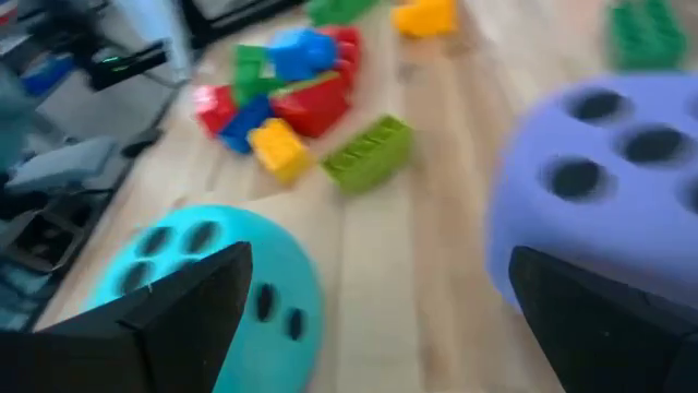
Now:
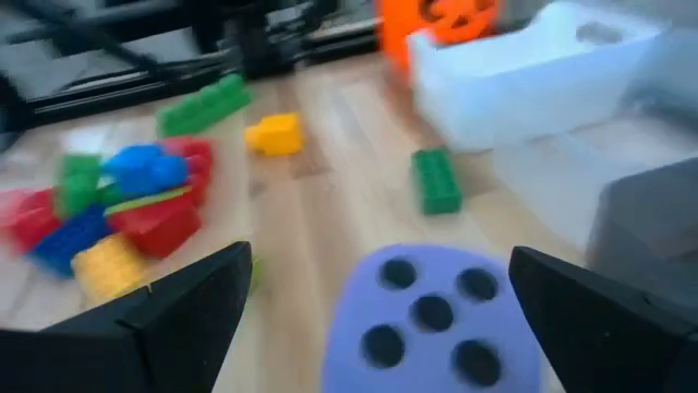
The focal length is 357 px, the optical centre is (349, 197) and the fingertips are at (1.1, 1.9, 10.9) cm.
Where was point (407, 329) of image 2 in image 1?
[612, 160]
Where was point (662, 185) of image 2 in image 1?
out of view
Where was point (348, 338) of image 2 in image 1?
[525, 174]
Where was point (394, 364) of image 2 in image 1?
[593, 198]
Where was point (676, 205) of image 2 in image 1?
out of view
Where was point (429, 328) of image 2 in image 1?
[645, 159]
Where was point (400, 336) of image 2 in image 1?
[602, 169]
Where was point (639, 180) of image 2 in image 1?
out of view
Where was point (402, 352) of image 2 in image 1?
[605, 185]
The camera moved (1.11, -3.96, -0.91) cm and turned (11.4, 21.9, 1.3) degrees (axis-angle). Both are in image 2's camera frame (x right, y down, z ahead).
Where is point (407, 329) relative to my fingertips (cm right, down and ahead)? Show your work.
In image 1: (612, 160)
Lens distortion: small
Corrected for the turn = (612, 160) rotated by (-11.4, -21.9, -1.3) degrees = (441, 229)
Shift in y = 229 - 329 = -100 px
Pixels from centre = 229 - 197 = 32 px
Depth = (focal length × move down - pixels from centre × move ahead) / shift = (357 × (-3.96) - 32 × (-0.91)) / (-100) = (-1413.72 - (-29.12)) / (-100) = -1384.6 / (-100) = 13.8 cm
Right of the camera = (x - centre x) × depth / focal length = (407 - 349) × 13.8 / 357 = 2.2 cm
Down from the camera = (y - centre y) × depth / focal length = (329 - 197) × 13.8 / 357 = 5.1 cm
Offset = (right, down, depth) - fingertips = (2.2, 5.1, 13.8) - (1.1, 1.9, 10.9) = (1.1, 3.2, 2.9) cm
Between the fingers? no
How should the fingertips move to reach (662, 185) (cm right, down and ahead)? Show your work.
In image 1: out of view, so can't triangulate
Estimated depth ≈ 18.5 cm
Right of the camera ≈ 16.4 cm
Down from the camera ≈ -0.7 cm
Offset = (right, down, depth) - fingertips = (16.4, -0.7, 18.5) - (1.1, 1.9, 10.9) = (15.3, -2.6, 7.6) cm
Between the fingers? no
